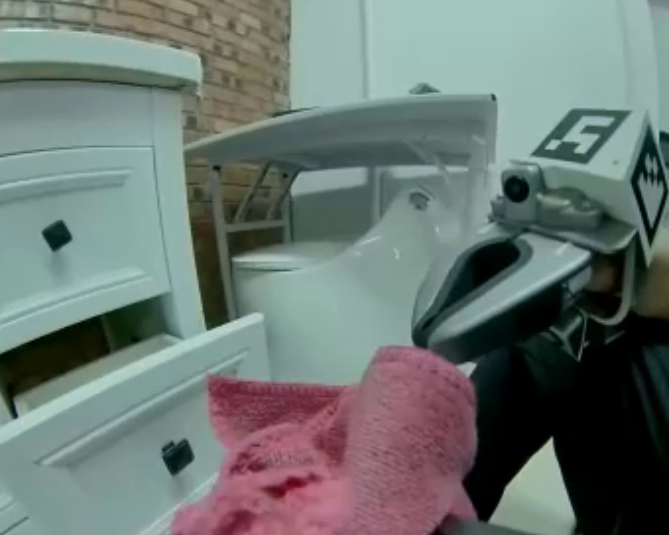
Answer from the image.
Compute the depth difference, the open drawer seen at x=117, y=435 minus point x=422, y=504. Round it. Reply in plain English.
13 centimetres more distance.
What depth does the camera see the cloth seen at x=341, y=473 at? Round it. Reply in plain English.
Roughly 6 centimetres from the viewpoint.
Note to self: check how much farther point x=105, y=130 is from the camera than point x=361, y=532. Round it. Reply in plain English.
Point x=105, y=130 is farther by 30 centimetres.
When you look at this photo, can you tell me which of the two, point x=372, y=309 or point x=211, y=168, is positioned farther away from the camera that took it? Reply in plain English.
Point x=211, y=168, by depth.
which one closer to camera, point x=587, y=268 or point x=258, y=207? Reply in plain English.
Point x=587, y=268, it seems.
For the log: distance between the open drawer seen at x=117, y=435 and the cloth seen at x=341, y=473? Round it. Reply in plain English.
About 24 centimetres apart.
